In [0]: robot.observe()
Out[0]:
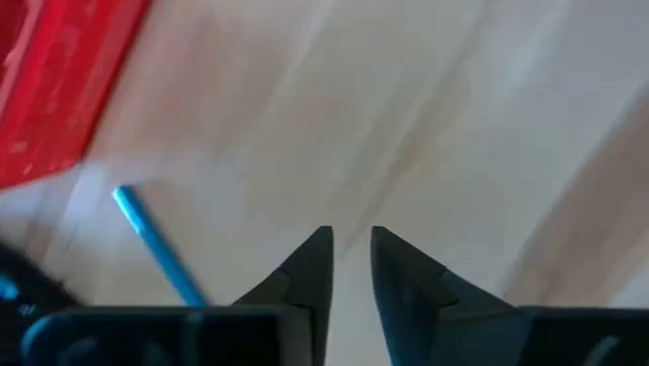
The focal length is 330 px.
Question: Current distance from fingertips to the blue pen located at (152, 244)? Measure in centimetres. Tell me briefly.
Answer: Looks like 13.5 cm.

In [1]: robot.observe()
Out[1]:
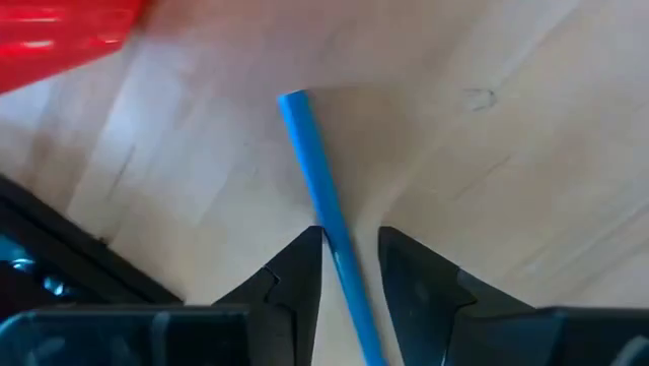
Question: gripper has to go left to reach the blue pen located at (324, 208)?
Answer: yes

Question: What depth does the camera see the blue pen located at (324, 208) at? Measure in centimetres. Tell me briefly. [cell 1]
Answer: Depth: 10.5 cm.

